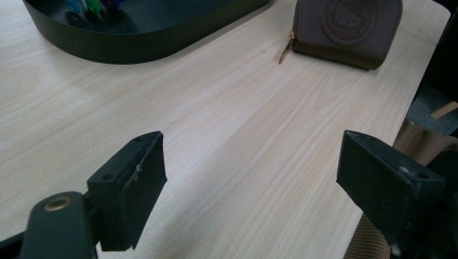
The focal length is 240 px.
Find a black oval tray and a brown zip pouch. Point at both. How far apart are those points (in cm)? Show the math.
Black oval tray: pixel (135, 35), depth ≈ 17.8 cm
Brown zip pouch: pixel (344, 29), depth ≈ 24.6 cm
Difference in the image plane ≈ 19.6 cm
Depth difference = 24.6 - 17.8 = 6.8 cm
Total distance = √(difference in the image plane² + depth difference²) = √(19.6² + 6.8²) = 20.7 cm
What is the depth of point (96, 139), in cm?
15.8
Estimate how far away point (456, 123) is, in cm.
124.2
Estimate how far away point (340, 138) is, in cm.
20.3
